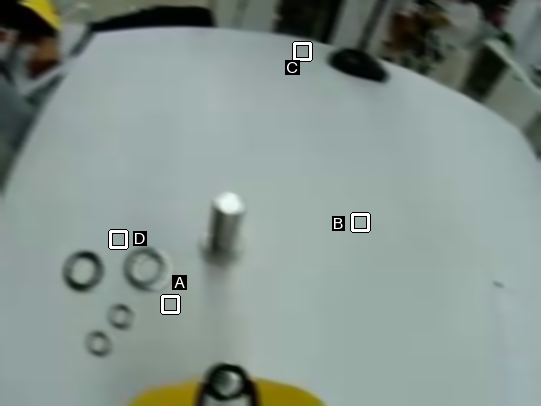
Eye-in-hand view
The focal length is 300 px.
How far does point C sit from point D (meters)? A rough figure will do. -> 0.44
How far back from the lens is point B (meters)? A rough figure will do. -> 0.29
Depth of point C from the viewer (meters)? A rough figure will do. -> 0.48
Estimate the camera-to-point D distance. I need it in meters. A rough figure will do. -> 0.22
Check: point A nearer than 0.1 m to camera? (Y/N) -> N
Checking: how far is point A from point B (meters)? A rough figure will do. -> 0.19
